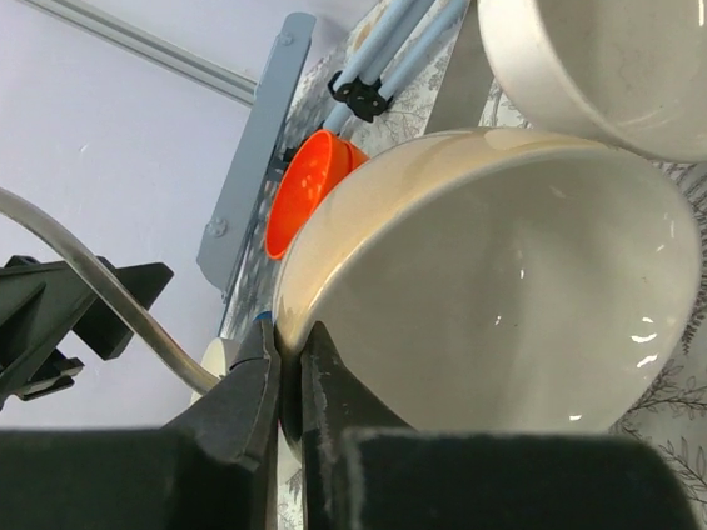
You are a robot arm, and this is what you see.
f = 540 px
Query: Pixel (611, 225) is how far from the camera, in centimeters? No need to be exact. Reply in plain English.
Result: The depth of pixel (611, 225) is 16 cm.
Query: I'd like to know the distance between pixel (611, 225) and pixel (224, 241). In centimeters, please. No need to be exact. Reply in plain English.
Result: Measured in 3D, the distance from pixel (611, 225) to pixel (224, 241) is 41 cm.
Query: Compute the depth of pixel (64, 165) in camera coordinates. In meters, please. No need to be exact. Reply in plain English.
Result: The distance from the camera to pixel (64, 165) is 0.75 m.
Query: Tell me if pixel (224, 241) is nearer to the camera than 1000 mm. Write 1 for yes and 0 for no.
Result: 1
